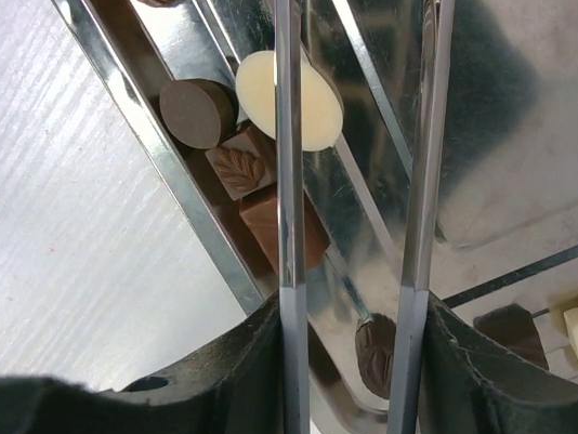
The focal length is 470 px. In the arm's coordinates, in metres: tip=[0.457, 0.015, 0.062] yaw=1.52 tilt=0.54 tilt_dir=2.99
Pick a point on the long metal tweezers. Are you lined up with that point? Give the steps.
Long metal tweezers: at (409, 291)
Spot straight below the gripper: (347, 240)
Offset right in the image ≈ 0.012 m
Offset up in the image ≈ 0.017 m (measured parallel to the ground, though from here the point appears below the landing spot)
Image right, in the arm's axes = (cos(yaw), sin(yaw)) = (cos(1.52), sin(1.52)) = (0.051, 0.999)
Image up, in the arm's axes = (-sin(yaw), cos(yaw)) = (-0.999, 0.051)
Move = offset right × image right + offset up × image up = 0.012 × (0.051, 0.999) + 0.017 × (-0.999, 0.051) = (-0.016, 0.013) m
Goal = tip + move = (0.457, 0.015) + (-0.016, 0.013) = (0.441, 0.028) m
Distance to move = √((-0.016)² + 0.013²) = 0.021 m
Lined up (within 0.02 m)? 0.021 ≥ 0.02, so no
